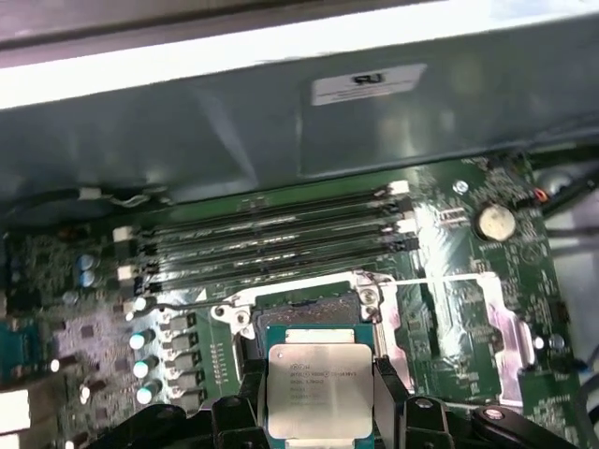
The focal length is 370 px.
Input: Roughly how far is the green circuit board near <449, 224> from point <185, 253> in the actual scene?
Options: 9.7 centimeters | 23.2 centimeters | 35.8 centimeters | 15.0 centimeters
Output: 15.0 centimeters
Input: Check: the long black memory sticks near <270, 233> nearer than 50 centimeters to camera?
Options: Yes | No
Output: Yes
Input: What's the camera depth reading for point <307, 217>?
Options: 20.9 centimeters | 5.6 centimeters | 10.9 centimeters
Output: 20.9 centimeters
